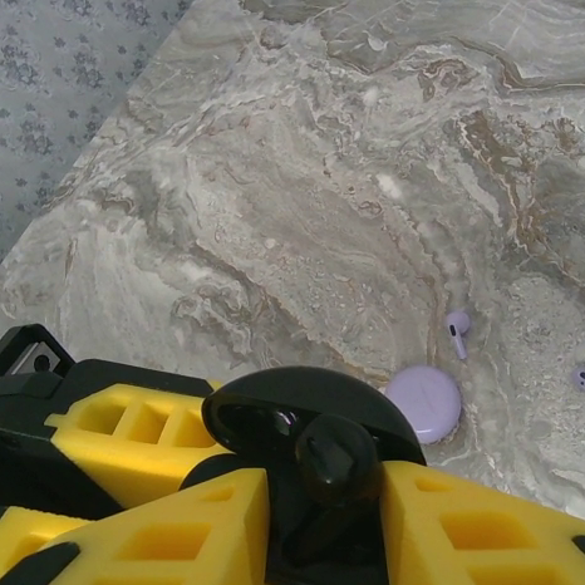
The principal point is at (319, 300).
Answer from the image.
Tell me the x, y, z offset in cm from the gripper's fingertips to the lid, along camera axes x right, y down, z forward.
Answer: [-0.6, -1.6, -0.2]
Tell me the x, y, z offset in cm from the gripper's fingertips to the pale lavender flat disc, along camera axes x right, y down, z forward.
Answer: [6.6, 2.9, 21.2]
